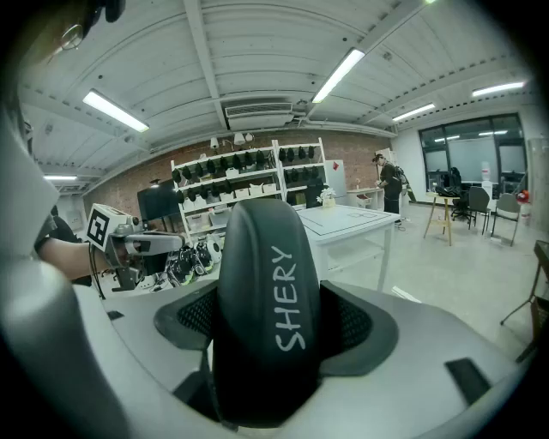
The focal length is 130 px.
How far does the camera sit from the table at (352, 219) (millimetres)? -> Approx. 725 millimetres
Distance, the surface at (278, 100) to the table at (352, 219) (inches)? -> Approx. 109.5 inches
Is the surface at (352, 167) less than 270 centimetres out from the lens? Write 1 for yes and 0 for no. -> 0
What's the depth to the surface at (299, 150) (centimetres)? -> Approx. 234.3 centimetres
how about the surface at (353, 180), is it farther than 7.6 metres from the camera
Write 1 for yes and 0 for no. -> 0
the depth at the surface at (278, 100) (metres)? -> Approx. 2.100 metres
